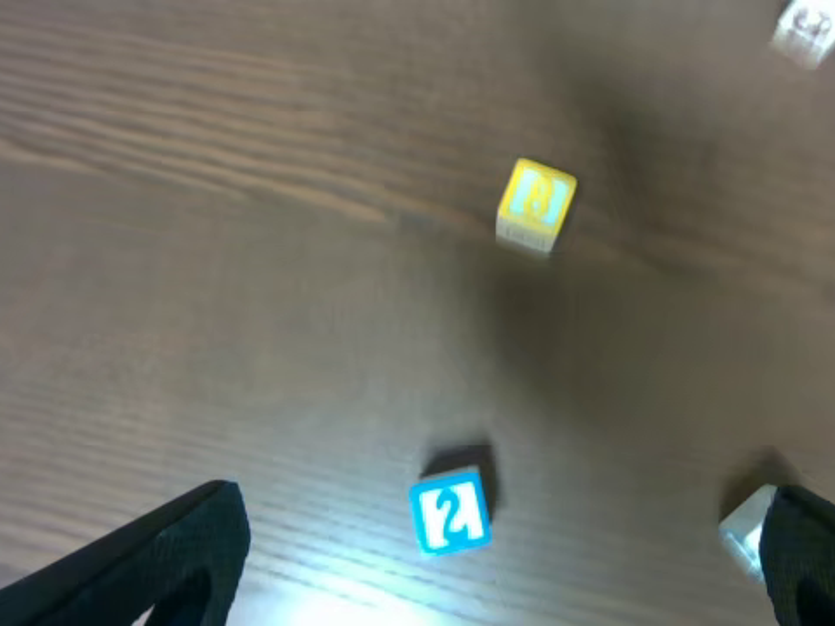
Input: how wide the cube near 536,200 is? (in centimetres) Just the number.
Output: 3.0
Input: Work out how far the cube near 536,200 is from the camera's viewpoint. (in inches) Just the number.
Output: 10.3
